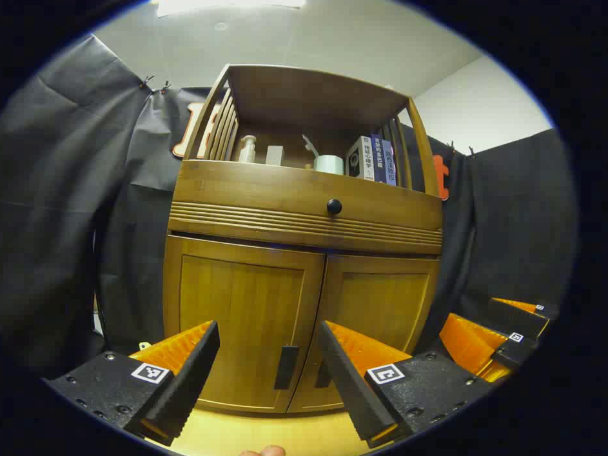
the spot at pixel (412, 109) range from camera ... 0.412 meters
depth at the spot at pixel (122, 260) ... 0.493 meters
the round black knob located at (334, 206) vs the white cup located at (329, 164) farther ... the white cup
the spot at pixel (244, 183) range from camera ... 0.313 meters
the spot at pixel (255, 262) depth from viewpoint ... 0.310 meters
